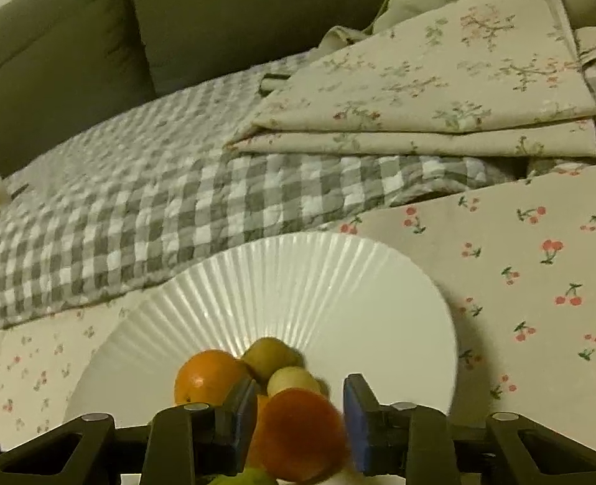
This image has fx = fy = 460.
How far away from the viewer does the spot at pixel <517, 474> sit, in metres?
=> around 0.063 metres
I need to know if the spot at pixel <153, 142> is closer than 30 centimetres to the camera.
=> no
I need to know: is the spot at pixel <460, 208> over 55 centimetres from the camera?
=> no
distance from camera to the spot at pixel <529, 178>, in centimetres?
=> around 28.6 centimetres
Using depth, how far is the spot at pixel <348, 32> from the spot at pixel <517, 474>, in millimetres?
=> around 619 millimetres
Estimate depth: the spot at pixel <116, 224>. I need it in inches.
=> around 16.0 inches
